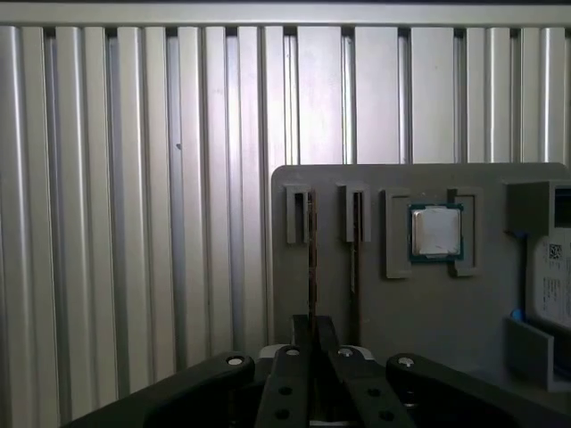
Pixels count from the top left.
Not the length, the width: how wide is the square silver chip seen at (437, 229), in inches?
1.3 inches
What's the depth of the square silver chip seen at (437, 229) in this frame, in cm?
22.4 centimetres
